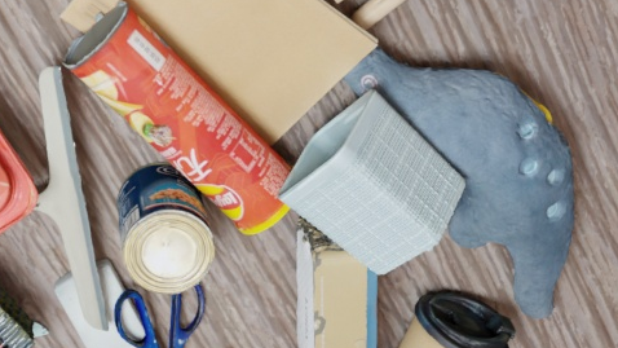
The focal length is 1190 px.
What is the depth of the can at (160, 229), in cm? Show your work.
Edges: (164, 164), (164, 294)
True size across the line of sight ≈ 10.8 cm
Size in pixels = 294 − 164 = 130 px
Depth = focal length × true size / size in pixels = 1190 × 10.8 / 130 = 98.9 cm
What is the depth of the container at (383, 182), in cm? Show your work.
Edges: (316, 132), (433, 249)
True size across the line of sight ≈ 13.2 cm
Size in pixels = √((433 − 316)² + (249 − 132)²) = 165 px
Depth = focal length × true size / size in pixels = 1190 × 13.2 / 165 = 95.2 cm
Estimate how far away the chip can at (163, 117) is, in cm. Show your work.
Edges: (89, 27), (281, 219)
True size across the line of sight ≈ 21.9 cm
Size in pixels = √((281 − 89)² + (219 − 27)²) = 272 px
Depth = focal length × true size / size in pixels = 1190 × 21.9 / 272 = 95.8 cm
